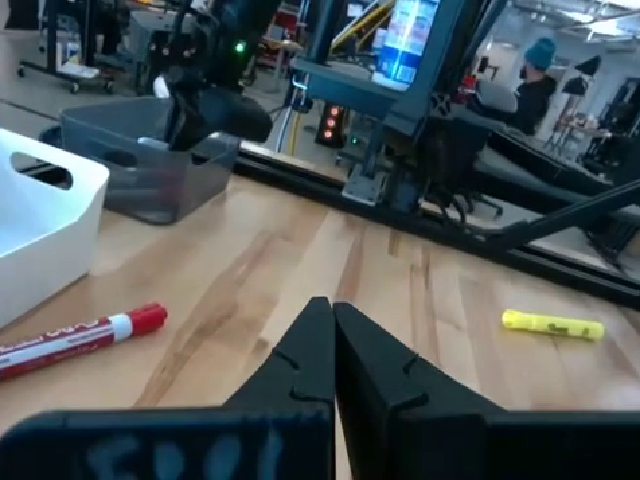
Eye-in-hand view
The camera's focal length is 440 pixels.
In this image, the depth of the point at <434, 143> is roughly 57.0 centimetres.
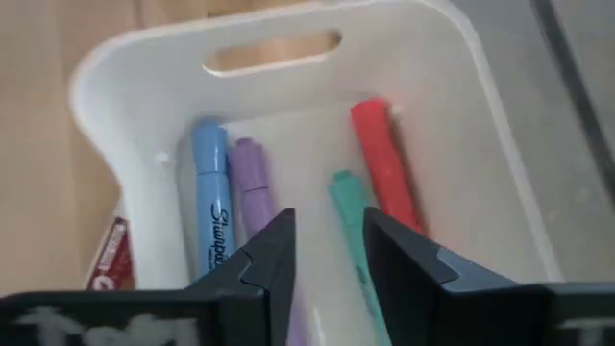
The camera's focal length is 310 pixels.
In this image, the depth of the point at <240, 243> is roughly 15.9 centimetres.
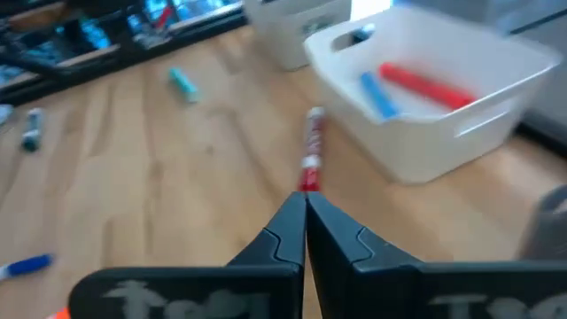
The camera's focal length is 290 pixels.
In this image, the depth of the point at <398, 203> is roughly 25.2 centimetres.
